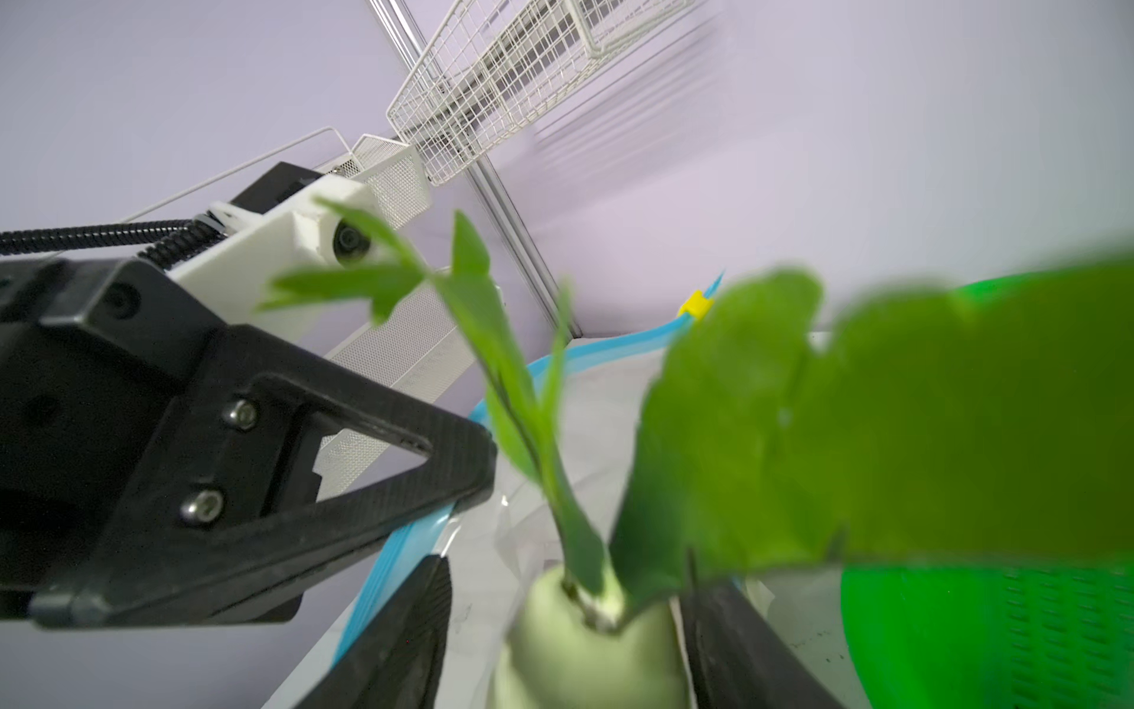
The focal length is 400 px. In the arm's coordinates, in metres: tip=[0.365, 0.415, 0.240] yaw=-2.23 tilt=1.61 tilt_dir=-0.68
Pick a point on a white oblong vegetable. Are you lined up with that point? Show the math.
White oblong vegetable: pixel (604, 660)
Spot straight below the gripper: (563, 578)
Gap right in the picture ≈ 0.006 m
Gap up in the picture ≈ -0.014 m
Picture right, in the arm's axes = (cos(yaw), sin(yaw)) = (cos(-2.23), sin(-2.23)) = (-0.612, -0.790)
Picture up, in the arm's axes = (-sin(yaw), cos(yaw)) = (0.790, -0.612)
Move = gap right × picture right + gap up × picture up = 0.006 × (-0.612, -0.790) + (-0.014) × (0.790, -0.612) = (-0.015, 0.004) m
Goal = tip + move = (0.365, 0.415) + (-0.015, 0.004) = (0.350, 0.419) m
Distance to move = √((-0.015)² + 0.004²) = 0.016 m
Lined up (within 0.02 m)? 0.016 < 0.02, so yes
